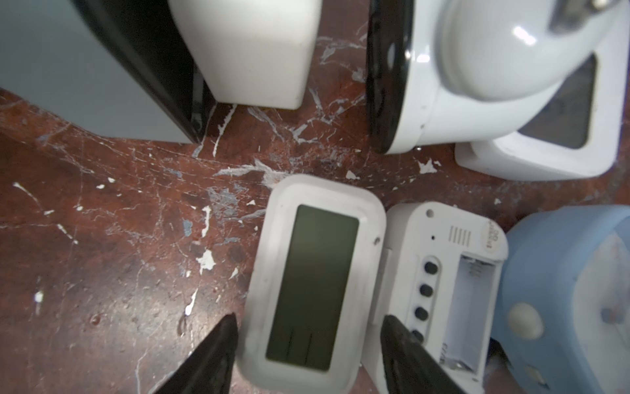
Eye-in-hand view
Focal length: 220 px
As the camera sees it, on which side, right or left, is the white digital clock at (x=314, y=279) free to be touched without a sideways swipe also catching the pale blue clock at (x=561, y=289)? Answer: left
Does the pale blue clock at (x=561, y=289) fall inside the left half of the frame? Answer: no
